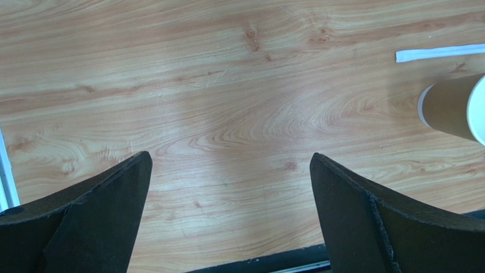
<question>How far left/right must the TCP travel to sit in line with the tan paper cup? In centimeters, please.</question>
<answer>right by 24.2 cm</answer>
<question>How far forward is the tan paper cup, measured from the fingertips along where the gripper points? In centimeters, please.</question>
<answer>approximately 12.5 cm</answer>
<question>how much further forward from the fingertips to the white straw
In centimeters, please.</question>
<answer>approximately 22.7 cm</answer>
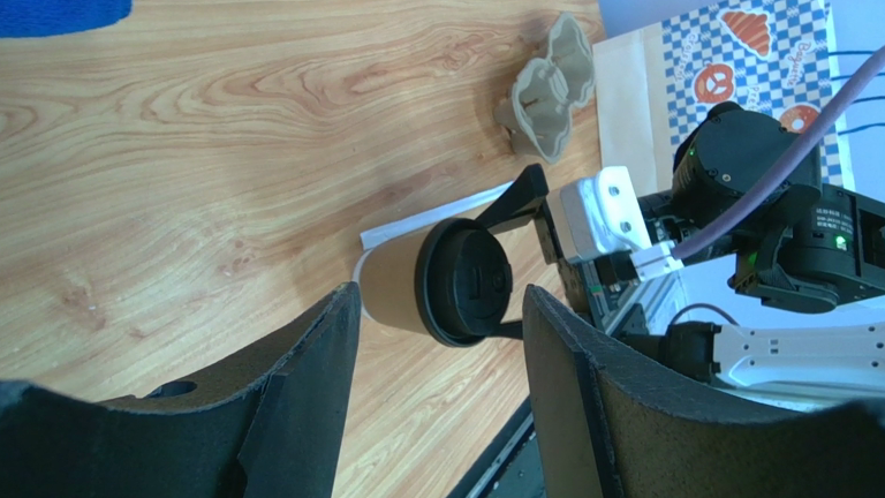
<question>How far left/right must the TCP travel to sit in line with the black lid at (462, 263)? In centimeters, please.</question>
<answer>right by 1.2 cm</answer>
<question>How far forward is the black lid at (462, 263), measured from the fingertips along where the gripper points? In centimeters, please.</question>
<answer>approximately 11.1 cm</answer>
